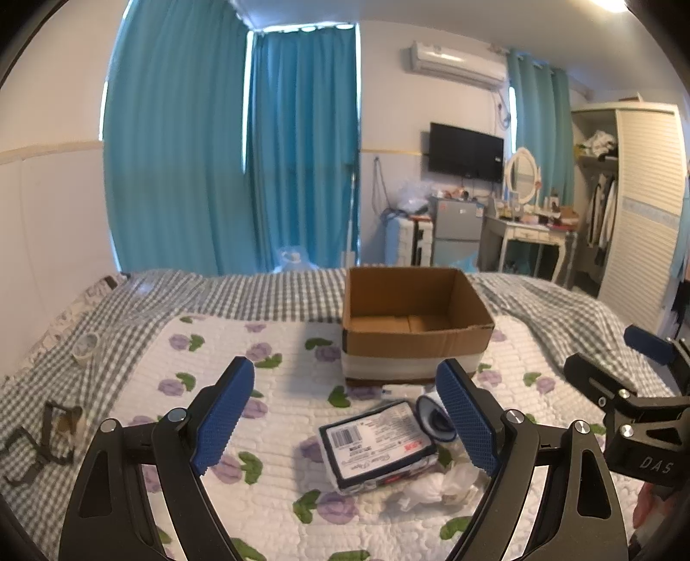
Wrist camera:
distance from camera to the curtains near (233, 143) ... 63.4 inches.
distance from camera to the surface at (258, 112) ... 69.8 inches.
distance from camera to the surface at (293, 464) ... 10.5 inches.
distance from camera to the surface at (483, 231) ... 79.6 inches.
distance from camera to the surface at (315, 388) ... 15.0 inches.
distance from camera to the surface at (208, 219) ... 54.9 inches.
